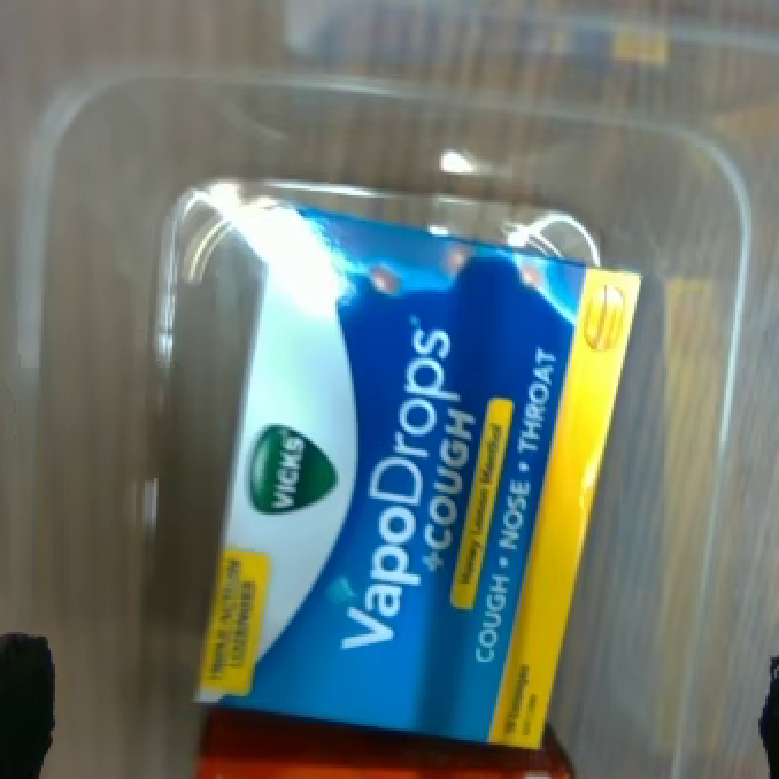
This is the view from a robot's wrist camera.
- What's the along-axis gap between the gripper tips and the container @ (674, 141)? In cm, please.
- 13.2cm
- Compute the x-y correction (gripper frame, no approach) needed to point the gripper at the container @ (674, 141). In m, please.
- right 0.070m / up 0.051m
